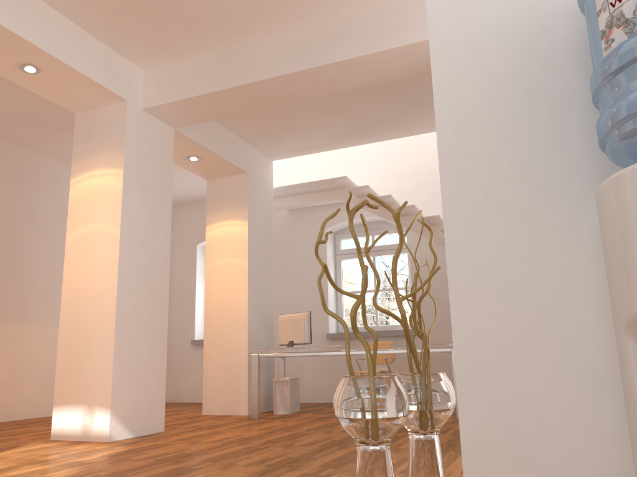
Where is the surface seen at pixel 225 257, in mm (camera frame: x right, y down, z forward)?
(-1178, 240, 6987)

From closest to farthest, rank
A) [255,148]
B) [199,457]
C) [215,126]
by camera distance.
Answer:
[199,457], [215,126], [255,148]

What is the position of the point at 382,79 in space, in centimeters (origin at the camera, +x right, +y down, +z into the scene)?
(56, -140, 483)

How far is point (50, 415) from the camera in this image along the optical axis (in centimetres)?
706

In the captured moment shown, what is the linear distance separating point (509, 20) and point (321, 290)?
0.90 m

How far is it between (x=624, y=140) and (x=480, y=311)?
0.53 metres

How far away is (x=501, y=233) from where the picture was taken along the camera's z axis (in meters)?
1.38

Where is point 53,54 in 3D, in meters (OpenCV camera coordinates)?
(-2.09, -1.45, 4.35)

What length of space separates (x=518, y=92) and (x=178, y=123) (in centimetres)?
468

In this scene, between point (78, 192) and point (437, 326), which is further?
point (437, 326)

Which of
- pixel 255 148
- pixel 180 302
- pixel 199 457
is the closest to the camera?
pixel 199 457

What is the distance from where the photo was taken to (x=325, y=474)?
2915 millimetres

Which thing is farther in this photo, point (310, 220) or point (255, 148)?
point (310, 220)

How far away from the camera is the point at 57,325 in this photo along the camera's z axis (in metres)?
7.31

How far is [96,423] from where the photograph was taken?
4.52 metres

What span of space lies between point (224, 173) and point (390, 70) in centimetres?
308

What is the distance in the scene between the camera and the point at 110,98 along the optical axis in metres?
5.05

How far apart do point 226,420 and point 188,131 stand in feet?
10.3

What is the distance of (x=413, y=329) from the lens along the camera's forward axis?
1737 millimetres

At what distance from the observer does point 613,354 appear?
1232mm

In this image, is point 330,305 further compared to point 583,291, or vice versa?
point 330,305

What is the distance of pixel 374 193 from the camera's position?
24.9ft

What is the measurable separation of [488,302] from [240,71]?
4.06 metres
